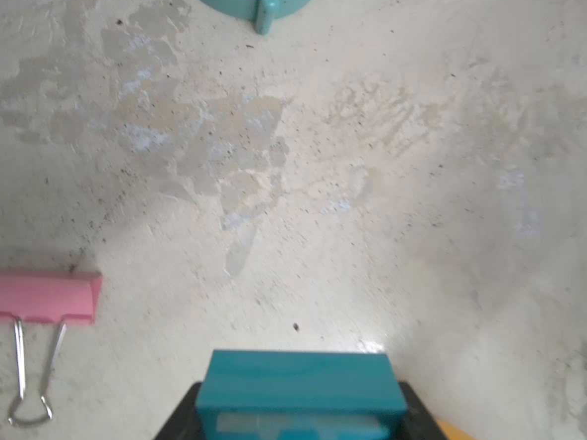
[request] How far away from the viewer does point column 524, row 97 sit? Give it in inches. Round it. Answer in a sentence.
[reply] Point column 524, row 97 appears at a camera distance of 11 inches.
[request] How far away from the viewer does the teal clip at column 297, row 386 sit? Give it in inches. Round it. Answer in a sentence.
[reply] The teal clip at column 297, row 386 appears at a camera distance of 3 inches.
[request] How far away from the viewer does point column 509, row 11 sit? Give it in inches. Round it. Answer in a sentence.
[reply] Point column 509, row 11 appears at a camera distance of 11 inches.
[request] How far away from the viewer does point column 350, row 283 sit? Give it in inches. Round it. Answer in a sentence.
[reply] Point column 350, row 283 appears at a camera distance of 9 inches.
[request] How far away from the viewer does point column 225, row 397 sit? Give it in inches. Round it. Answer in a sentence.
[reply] Point column 225, row 397 appears at a camera distance of 3 inches.
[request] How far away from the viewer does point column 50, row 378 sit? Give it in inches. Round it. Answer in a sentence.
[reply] Point column 50, row 378 appears at a camera distance of 7 inches.
